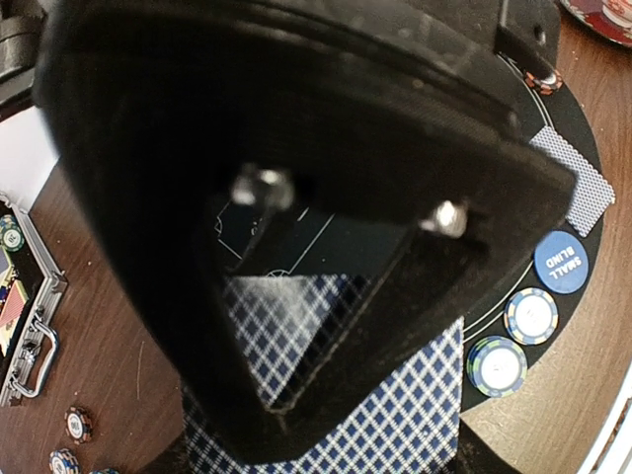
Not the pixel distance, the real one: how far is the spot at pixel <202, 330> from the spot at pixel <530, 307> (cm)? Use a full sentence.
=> distance from the spot at pixel <202, 330> to the spot at pixel <530, 307> is roughly 22.8 centimetres
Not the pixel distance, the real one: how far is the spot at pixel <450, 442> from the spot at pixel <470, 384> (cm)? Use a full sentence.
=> distance from the spot at pixel <450, 442> to the spot at pixel <470, 384> is roughly 15.7 centimetres
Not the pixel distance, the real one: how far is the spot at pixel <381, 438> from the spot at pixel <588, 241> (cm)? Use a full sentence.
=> distance from the spot at pixel <381, 438> to the spot at pixel <588, 241> is roughly 24.7 centimetres
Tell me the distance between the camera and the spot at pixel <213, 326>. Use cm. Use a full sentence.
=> The spot at pixel <213, 326> lies at roughly 4.2 centimetres from the camera.
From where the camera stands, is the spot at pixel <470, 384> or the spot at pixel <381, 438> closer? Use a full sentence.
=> Of the two, the spot at pixel <470, 384> and the spot at pixel <381, 438>, the one nearest the camera is the spot at pixel <381, 438>.
